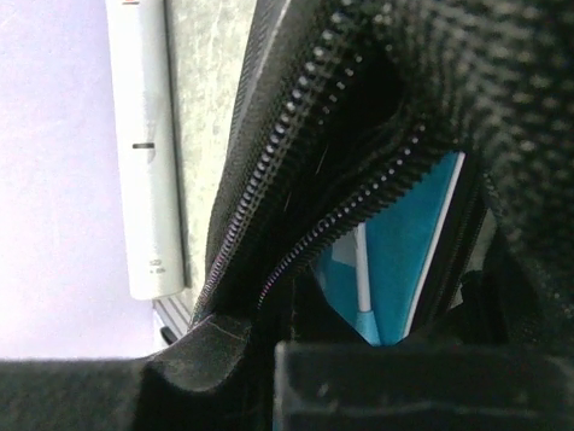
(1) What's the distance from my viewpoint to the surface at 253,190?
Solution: 0.084 m
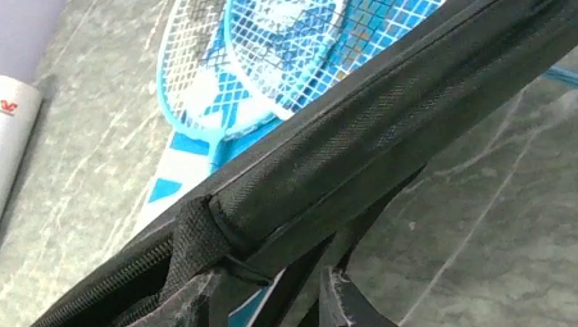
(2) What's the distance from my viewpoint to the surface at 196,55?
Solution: 0.512 m
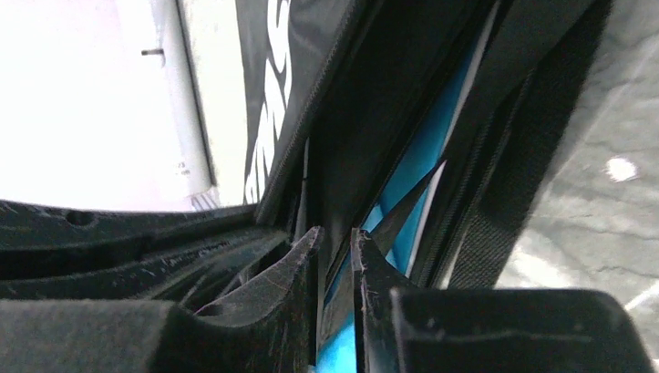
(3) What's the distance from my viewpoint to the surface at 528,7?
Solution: 0.110 m
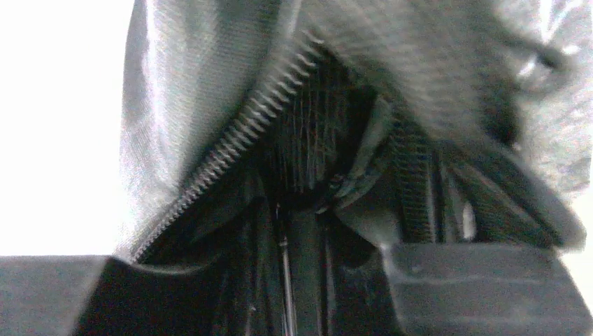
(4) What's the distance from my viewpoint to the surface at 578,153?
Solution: 0.157 m
